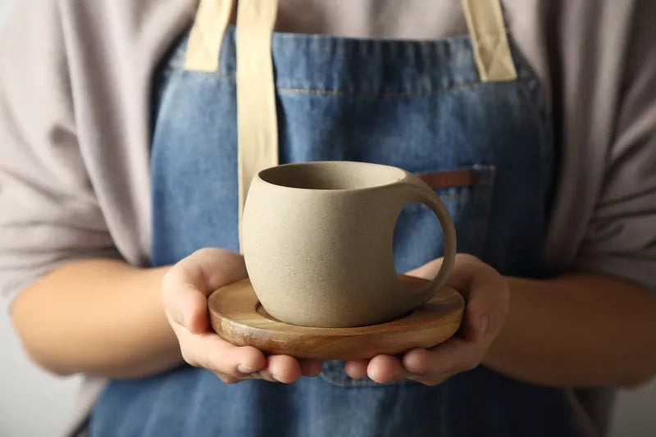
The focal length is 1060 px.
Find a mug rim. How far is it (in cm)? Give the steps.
Location: (332, 164)
Endpoints: (257, 175), (406, 174)
Apparent size = sqrt((406 - 257)**2 + (175 - 174)**2) = 149 px
Physical size ~ 8.8 cm
Distance from the camera = focal length * physical size / apparent size = 1060 * 8.8 / 149 = 62.6 cm
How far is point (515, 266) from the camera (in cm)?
83.8
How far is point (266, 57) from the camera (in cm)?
77.4
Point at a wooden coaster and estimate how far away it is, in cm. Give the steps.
Location: (334, 341)
Endpoints: (213, 326), (457, 329)
Apparent size = sqrt((457 - 213)**2 + (329 - 326)**2) = 244 px
Physical size ~ 13.4 cm
Distance from the camera = focal length * physical size / apparent size = 1060 * 13.4 / 244 = 58.2 cm
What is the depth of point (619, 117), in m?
0.826
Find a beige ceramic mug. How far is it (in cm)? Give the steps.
Location: (334, 242)
Endpoints: (242, 240), (455, 245)
Apparent size = sqrt((455 - 242)**2 + (245 - 240)**2) = 213 px
Physical size ~ 12.0 cm
Distance from the camera = focal length * physical size / apparent size = 1060 * 12.0 / 213 = 59.7 cm
